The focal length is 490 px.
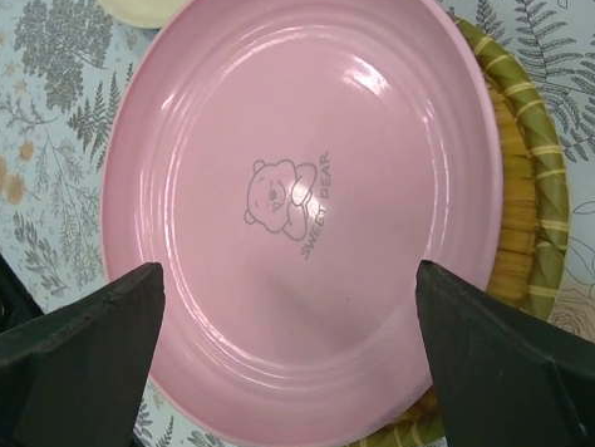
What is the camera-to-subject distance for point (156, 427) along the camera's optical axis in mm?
350

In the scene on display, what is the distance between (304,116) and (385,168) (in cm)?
4.6

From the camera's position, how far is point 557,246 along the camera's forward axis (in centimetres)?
14.3

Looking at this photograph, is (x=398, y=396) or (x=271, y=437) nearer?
(x=398, y=396)

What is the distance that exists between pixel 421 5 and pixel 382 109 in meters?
0.04

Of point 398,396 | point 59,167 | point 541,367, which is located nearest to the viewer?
point 541,367

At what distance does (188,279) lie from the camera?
0.24 meters

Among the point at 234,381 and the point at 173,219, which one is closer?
the point at 234,381

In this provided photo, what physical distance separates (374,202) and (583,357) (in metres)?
0.11

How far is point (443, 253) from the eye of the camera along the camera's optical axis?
0.16 metres

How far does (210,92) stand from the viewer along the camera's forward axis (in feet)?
0.79

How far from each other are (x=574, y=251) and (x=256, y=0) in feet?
0.60

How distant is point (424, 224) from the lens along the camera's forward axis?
0.17 meters

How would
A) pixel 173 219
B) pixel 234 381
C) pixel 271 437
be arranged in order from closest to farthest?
pixel 271 437 < pixel 234 381 < pixel 173 219

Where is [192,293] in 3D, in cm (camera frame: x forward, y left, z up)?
(24.0, 5.1, -3.4)

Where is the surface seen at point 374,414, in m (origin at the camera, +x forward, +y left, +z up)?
(0.164, -0.025, -0.063)

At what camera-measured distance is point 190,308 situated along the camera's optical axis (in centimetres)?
23.9

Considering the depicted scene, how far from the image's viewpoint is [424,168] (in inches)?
6.73

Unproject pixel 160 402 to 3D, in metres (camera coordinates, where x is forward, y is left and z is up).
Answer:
(0.349, 0.097, -0.126)

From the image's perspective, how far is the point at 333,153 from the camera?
198 millimetres

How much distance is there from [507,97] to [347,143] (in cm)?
6.1

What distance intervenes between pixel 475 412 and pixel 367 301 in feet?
0.27

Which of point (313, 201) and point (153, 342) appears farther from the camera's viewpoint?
point (313, 201)
